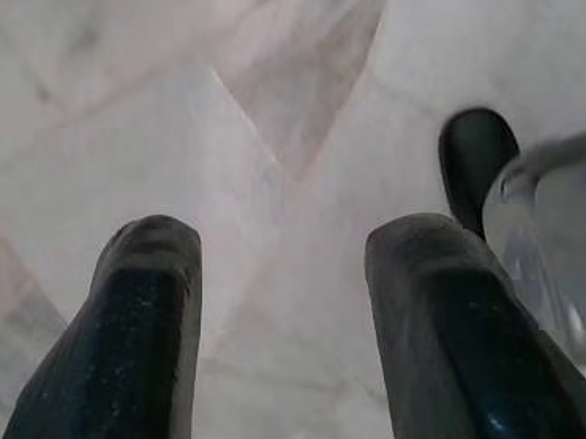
Depth estimate for pixel <338, 149>, please.
a: 60.7 centimetres b: 97.8 centimetres
a
depth of pixel <18, 411>
a: 8.8 centimetres b: 6.1 centimetres c: 12.8 centimetres
b
Quick one: depth of pixel <221, 152>?
a: 61.7 centimetres b: 118.4 centimetres
a
Distance of pixel <248, 21> from camera < 30 centimetres?
a: Yes b: No
b
is pixel <182, 29> further away than 90 centimetres from cam
a: Yes b: No
b
